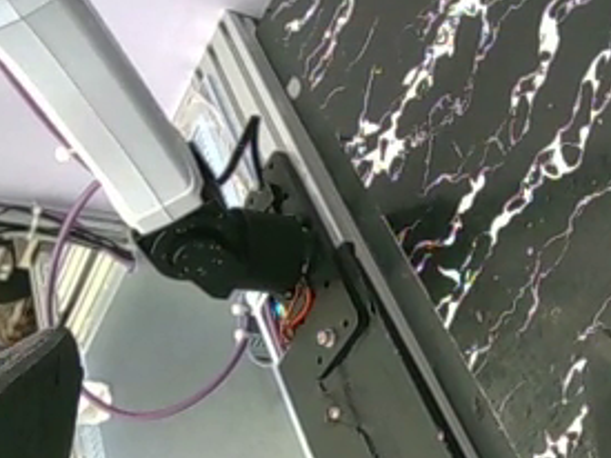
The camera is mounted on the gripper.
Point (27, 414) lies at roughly 12.3 centimetres from the camera.
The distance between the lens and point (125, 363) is 97.2 centimetres.
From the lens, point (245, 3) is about 88.6 centimetres away.
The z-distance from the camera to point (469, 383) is 52.8 centimetres.
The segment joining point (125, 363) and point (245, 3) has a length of 41.1 centimetres.
